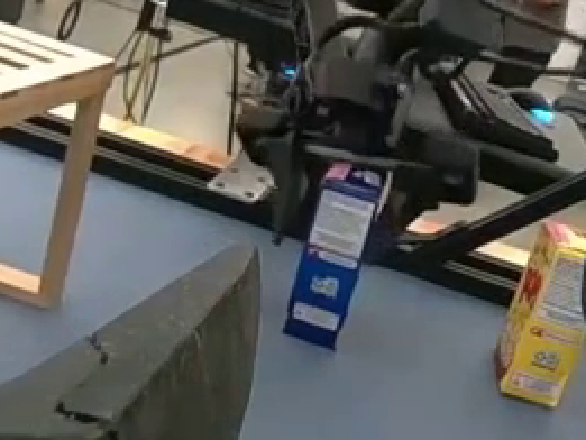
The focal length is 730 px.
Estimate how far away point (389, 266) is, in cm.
70.5
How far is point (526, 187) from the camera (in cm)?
108.4
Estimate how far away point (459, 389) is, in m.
0.537
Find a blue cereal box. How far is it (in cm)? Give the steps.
Pixel: (349, 198)
Edges: (310, 340), (357, 170)
Apparent size = √((357 − 310)² + (340 − 170)²) = 176 px
True size ≈ 13.2 cm
Distance from the camera = focal length × true size / apparent size = 730 × 13.2 / 176 = 54.8 cm
